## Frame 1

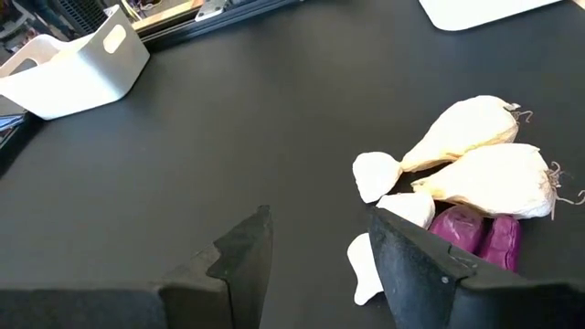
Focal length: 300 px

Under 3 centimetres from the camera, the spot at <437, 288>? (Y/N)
N
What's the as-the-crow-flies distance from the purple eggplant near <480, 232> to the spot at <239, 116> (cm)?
24.3 centimetres
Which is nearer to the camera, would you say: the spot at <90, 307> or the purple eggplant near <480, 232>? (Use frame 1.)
the spot at <90, 307>
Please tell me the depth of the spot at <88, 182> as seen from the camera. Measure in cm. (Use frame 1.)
33.5 centimetres
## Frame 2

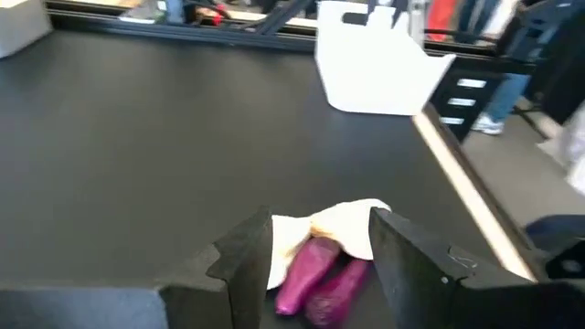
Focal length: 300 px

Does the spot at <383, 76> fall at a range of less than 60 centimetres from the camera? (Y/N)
Y
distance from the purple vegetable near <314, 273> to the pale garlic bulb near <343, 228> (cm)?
3.7 centimetres
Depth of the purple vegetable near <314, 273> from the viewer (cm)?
18.5 centimetres
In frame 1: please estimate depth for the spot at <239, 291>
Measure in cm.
6.6 centimetres
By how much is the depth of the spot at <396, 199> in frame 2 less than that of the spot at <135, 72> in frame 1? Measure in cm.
18.2 centimetres
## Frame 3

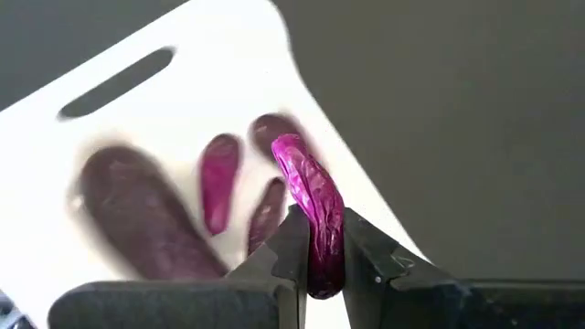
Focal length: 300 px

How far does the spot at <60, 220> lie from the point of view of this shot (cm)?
19.2 centimetres
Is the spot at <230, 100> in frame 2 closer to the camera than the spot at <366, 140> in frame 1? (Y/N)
N
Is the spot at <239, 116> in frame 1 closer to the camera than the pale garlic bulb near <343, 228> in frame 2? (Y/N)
N
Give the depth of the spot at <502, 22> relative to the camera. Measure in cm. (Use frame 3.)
24.0 centimetres
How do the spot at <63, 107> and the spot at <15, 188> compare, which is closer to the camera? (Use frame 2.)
the spot at <15, 188>
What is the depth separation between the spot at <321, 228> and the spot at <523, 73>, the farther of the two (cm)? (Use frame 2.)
33.5 centimetres
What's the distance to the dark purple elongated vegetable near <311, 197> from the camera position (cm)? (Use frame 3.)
9.3 centimetres
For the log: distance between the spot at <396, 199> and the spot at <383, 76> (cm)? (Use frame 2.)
15.5 centimetres
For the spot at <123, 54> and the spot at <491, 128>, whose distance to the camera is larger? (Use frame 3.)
the spot at <491, 128>
